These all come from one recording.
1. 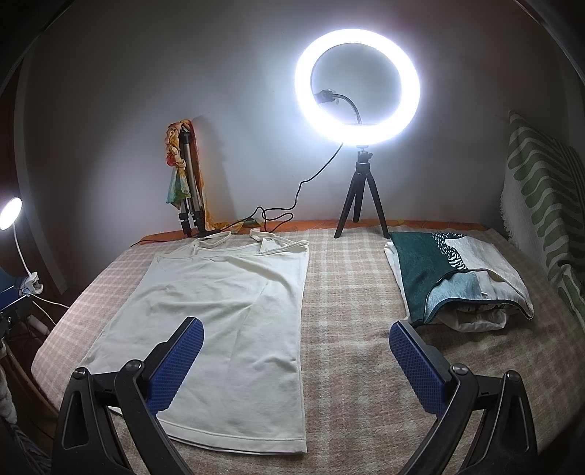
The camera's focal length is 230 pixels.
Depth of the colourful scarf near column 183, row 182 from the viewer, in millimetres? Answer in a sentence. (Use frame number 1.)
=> The estimated depth of the colourful scarf near column 183, row 182 from the camera is 527 millimetres.
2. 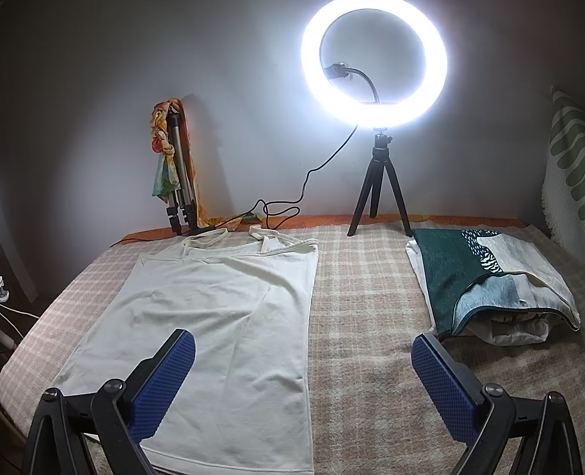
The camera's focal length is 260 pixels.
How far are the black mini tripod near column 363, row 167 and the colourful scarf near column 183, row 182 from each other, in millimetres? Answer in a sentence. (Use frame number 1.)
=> From the black mini tripod near column 363, row 167 to the colourful scarf near column 183, row 182 it is 452 millimetres.
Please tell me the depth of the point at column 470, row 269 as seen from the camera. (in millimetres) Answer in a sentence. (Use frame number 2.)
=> The point at column 470, row 269 sits 297 millimetres from the camera.
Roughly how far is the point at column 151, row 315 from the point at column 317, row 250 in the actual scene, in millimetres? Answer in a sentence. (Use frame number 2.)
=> The distance separating the point at column 151, row 315 and the point at column 317, row 250 is roughly 306 millimetres.
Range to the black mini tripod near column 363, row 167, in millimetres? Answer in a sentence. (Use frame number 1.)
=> From where the picture was taken, the black mini tripod near column 363, row 167 is about 454 millimetres away.
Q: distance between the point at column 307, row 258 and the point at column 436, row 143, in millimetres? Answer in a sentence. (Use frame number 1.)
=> The distance of the point at column 307, row 258 from the point at column 436, row 143 is about 474 millimetres.
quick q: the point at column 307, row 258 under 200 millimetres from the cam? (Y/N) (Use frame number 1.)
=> N.
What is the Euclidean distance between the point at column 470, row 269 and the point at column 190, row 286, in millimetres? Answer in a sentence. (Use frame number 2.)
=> Measured point to point, the point at column 470, row 269 and the point at column 190, row 286 are 429 millimetres apart.
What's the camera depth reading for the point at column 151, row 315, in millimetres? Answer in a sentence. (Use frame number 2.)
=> From the lens, the point at column 151, row 315 is about 347 millimetres away.
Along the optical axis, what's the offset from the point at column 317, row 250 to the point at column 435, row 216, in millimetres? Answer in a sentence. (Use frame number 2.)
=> Taking the point at column 317, row 250 as the reference, the point at column 435, row 216 is farther away by 110 millimetres.
